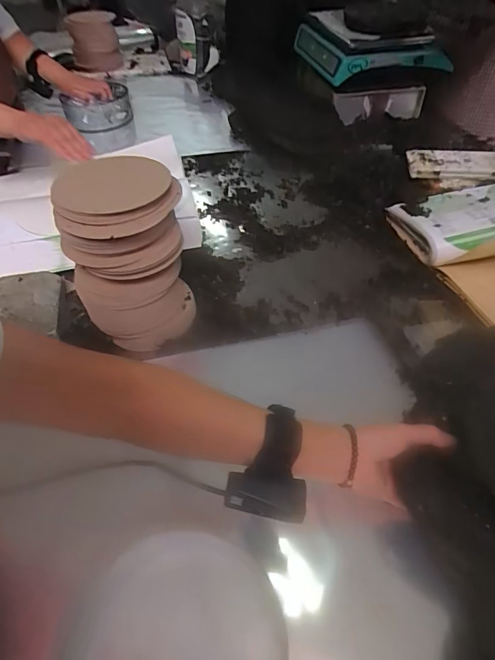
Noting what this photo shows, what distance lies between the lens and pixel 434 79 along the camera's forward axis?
1.022 m

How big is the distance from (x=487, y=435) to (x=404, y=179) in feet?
2.000

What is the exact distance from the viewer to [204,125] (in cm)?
116.8

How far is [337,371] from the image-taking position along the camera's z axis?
59.8cm

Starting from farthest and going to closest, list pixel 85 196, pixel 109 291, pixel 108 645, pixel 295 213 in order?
pixel 295 213
pixel 109 291
pixel 85 196
pixel 108 645

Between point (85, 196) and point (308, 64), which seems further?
point (308, 64)

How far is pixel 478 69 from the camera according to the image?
1.007 m

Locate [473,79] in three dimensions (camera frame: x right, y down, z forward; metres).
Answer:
(0.567, -0.628, 1.019)

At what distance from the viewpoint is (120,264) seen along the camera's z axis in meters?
0.499

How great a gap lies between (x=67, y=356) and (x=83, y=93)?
1009 millimetres

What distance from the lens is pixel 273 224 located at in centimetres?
80.2

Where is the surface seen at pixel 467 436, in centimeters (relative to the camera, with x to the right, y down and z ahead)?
(20.6, 10.0, 38.1)

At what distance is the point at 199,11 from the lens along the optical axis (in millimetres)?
1119

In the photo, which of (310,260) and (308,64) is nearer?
(310,260)

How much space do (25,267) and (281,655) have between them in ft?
2.101

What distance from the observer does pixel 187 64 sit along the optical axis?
1238 millimetres

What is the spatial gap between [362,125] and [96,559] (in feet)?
3.678

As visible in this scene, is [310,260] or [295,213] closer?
[310,260]

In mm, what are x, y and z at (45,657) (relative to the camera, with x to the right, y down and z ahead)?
(-194, 315, 392)

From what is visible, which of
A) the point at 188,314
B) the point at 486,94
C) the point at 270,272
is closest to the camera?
the point at 188,314

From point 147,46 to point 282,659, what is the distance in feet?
5.806

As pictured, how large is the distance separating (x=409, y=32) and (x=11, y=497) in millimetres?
1209

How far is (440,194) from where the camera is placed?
789mm
